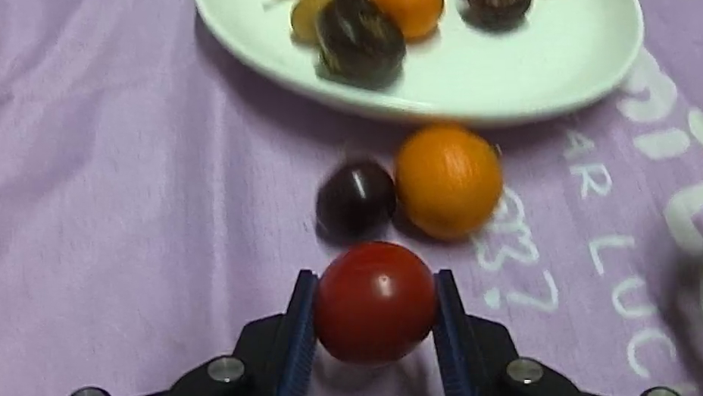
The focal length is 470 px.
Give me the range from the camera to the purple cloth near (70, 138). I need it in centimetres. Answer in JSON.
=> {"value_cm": 18.7}
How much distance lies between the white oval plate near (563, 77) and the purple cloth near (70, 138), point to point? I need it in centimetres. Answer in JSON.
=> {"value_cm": 24.4}
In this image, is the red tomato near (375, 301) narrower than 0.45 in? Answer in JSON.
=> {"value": false}
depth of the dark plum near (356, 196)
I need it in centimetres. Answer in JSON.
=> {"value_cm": 15.8}
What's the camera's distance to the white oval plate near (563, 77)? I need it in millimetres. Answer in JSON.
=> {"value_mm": 220}
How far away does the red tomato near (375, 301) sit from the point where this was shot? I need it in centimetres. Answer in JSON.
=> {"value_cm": 9.9}
